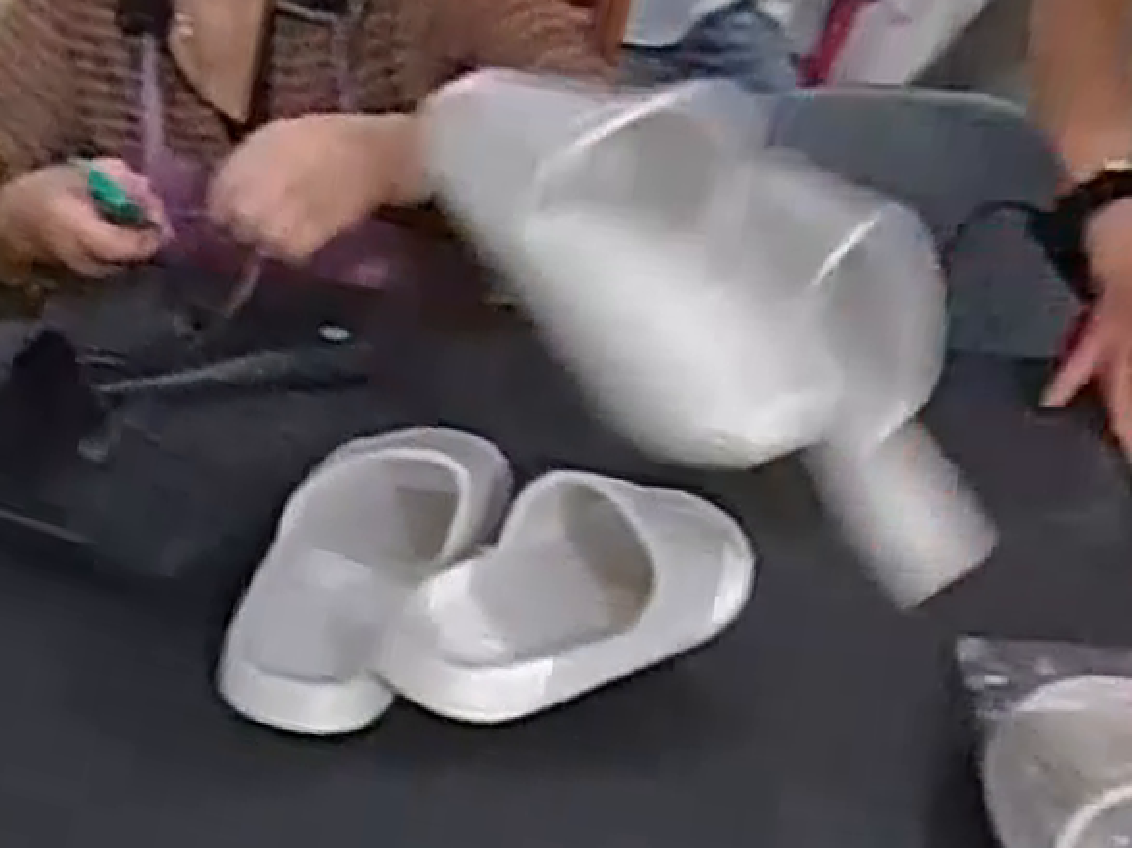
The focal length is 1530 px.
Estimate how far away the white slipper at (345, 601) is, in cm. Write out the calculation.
Edge pixels: (443, 427), (265, 727)
Physical span across the view: about 17.7 cm
Span in pixels = sqrt((443 - 265)^2 + (727 - 427)^2) = 349 px
Distance = focal length * physical span / span in pixels = 1530 * 17.7 / 349 = 77.6 cm
